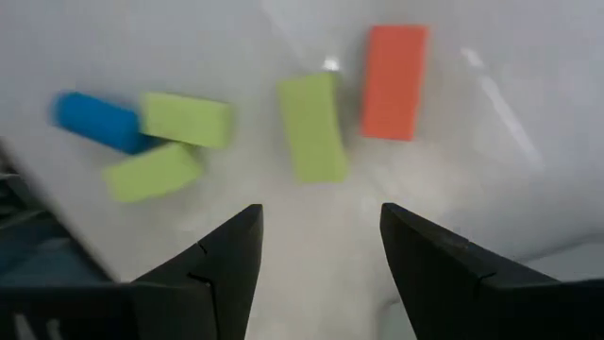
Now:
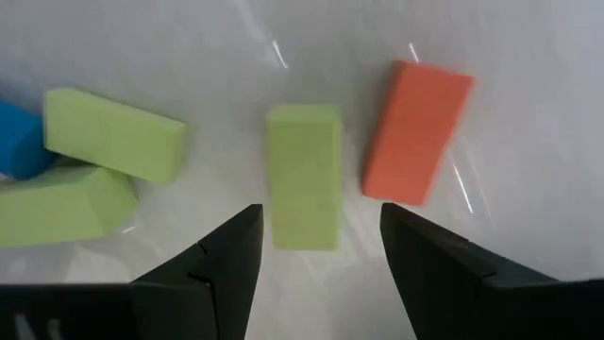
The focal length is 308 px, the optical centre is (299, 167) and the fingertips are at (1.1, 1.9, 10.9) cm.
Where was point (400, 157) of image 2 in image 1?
[383, 100]
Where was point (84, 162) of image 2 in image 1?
[167, 139]
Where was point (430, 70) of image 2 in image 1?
[391, 26]
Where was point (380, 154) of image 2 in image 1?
[370, 102]
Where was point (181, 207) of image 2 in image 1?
[235, 167]
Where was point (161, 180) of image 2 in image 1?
[218, 147]
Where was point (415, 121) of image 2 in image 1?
[388, 69]
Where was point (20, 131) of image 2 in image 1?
[124, 123]
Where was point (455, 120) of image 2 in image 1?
[420, 65]
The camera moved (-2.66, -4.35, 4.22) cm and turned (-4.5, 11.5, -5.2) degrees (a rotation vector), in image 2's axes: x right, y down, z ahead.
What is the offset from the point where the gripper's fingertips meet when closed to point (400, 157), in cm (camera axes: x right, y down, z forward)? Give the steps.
In image 1: (383, 100)
Lens distortion: small
With the camera's turn undone = (383, 100) rotated by (4.5, -11.5, 5.2) degrees = (327, 82)
Shift in y = 82 - 157 = -75 px
Pixels from centre = 82 - 167 = -85 px
Depth = (focal length * move down - pixels from centre * move ahead) / shift = (308 * (-4.35) - (-85) * 4.22) / (-75) = (-1339.8 - (-358.7)) / (-75) = -981.1 / (-75) = 13.1 cm
Right of the camera = (x - centre x) * depth / focal length = (400 - 299) * 13.1 / 308 = 4.3 cm
Down from the camera = (y - centre y) * depth / focal length = (157 - 167) * 13.1 / 308 = -0.4 cm
From the fingertips = (right, down, depth) - fingertips = (4.3, -0.4, 13.1) - (1.1, 1.9, 10.9) = (3.2, -2.3, 2.2) cm
Between the fingers? no
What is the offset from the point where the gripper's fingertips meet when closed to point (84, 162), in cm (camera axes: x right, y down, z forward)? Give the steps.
In image 1: (167, 139)
Lens distortion: small
With the camera's turn undone = (167, 139) rotated by (4.5, -11.5, 5.2) degrees = (88, 93)
Shift in y = 93 - 162 = -69 px
Pixels from centre = 93 - 167 = -74 px
Depth = (focal length * move down - pixels from centre * move ahead) / shift = (308 * (-4.35) - (-74) * 4.22) / (-69) = (-1339.8 - (-312.28)) / (-69) = -1027.52 / (-69) = 14.9 cm
Right of the camera = (x - centre x) * depth / focal length = (84 - 299) * 14.9 / 308 = -10.4 cm
Down from the camera = (y - centre y) * depth / focal length = (162 - 167) * 14.9 / 308 = -0.2 cm
From the fingertips = (right, down, depth) - fingertips = (-10.4, -0.2, 14.9) - (1.1, 1.9, 10.9) = (-11.5, -2.1, 4.0) cm
Between the fingers? no
